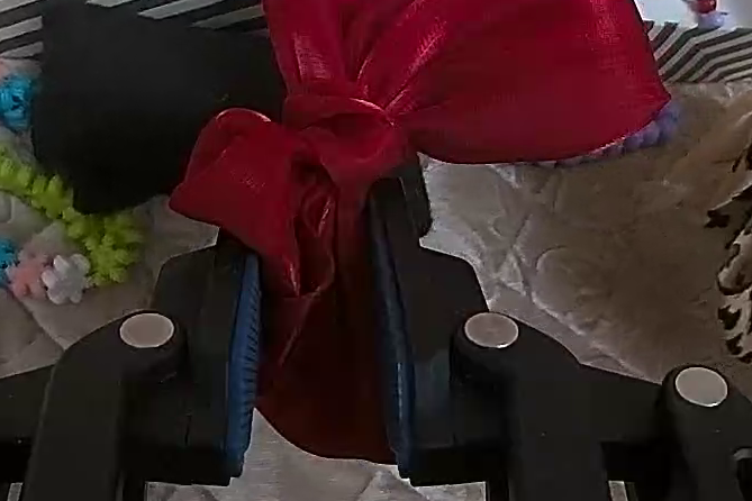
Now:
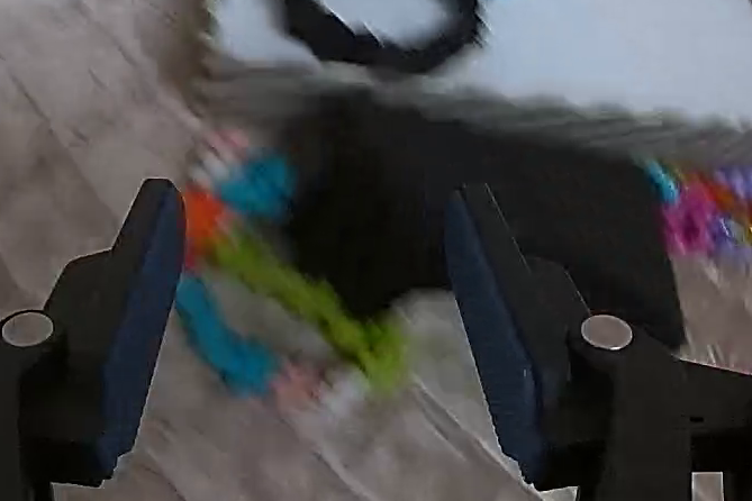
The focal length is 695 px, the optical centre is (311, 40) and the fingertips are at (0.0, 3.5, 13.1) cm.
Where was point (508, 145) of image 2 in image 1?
[242, 40]
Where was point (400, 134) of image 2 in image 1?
[115, 30]
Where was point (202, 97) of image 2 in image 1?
out of view
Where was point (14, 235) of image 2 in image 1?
out of view
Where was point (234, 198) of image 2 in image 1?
out of view
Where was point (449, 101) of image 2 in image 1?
[183, 7]
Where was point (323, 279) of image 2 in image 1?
[57, 178]
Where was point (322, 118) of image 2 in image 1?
[45, 27]
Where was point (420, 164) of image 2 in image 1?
[135, 58]
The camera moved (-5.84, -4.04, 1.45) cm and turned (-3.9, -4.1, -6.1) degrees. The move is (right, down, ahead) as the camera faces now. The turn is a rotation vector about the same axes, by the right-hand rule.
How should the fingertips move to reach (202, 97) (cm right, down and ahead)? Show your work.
In image 1: out of view, so can't triangulate
Depth by eye ≈ 17.4 cm
Right of the camera = (x - centre x) * depth / focal length = (202 - 311) * 17.4 / 695 = -2.7 cm
Down from the camera = (y - centre y) * depth / focal length = (97 - 40) * 17.4 / 695 = 1.4 cm
From the fingertips = (right, down, depth) - fingertips = (-2.7, 1.4, 17.4) - (0.0, 3.5, 13.1) = (-2.7, -2.1, 4.3) cm
Between the fingers? no
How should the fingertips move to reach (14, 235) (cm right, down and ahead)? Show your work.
In image 1: out of view, so can't triangulate
Depth by eye ≈ 15.7 cm
Right of the camera ≈ -7.4 cm
Down from the camera ≈ 4.9 cm
From the fingertips = (right, down, depth) - fingertips = (-7.4, 4.9, 15.7) - (0.0, 3.5, 13.1) = (-7.4, 1.4, 2.6) cm
Between the fingers? no
